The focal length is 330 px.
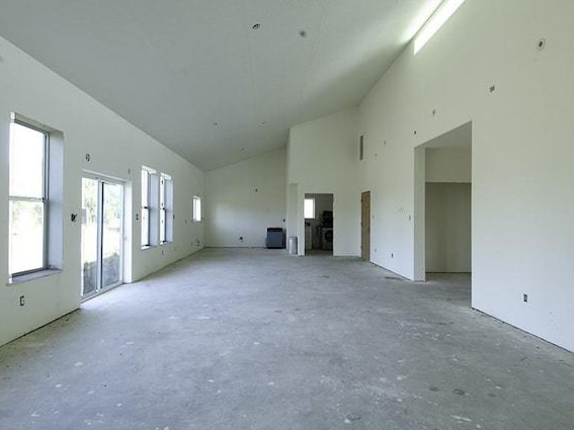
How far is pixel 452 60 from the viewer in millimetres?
5194

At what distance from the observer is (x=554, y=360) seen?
300 cm

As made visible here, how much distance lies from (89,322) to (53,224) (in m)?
1.30

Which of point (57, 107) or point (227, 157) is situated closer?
point (57, 107)

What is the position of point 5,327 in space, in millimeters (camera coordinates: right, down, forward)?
(-2731, 1090, 3158)

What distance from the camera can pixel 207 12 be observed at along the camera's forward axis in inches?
147

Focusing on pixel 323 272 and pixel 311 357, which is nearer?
pixel 311 357

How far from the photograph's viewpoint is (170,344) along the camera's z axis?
326cm

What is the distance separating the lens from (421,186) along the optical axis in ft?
21.3

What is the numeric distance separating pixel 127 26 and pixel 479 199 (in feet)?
15.9

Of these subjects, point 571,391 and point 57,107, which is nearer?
point 571,391

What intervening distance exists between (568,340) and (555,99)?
2355mm

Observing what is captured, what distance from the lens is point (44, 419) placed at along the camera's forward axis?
201cm

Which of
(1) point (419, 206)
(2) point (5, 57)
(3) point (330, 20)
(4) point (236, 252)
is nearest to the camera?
(2) point (5, 57)

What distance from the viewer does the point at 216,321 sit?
4014 millimetres

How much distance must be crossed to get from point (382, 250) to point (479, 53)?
4955 mm

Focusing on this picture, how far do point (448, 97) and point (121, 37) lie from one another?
4.63 meters

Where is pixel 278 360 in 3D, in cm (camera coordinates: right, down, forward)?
(-7, 128, 291)

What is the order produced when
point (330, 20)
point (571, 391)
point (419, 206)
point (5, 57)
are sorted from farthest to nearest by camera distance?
1. point (419, 206)
2. point (330, 20)
3. point (5, 57)
4. point (571, 391)

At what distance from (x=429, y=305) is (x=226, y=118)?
5.66 meters

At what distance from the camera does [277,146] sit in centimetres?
1323

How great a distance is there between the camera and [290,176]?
35.5 ft

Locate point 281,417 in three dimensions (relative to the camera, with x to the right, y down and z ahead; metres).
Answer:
(-0.03, 1.27, 2.08)
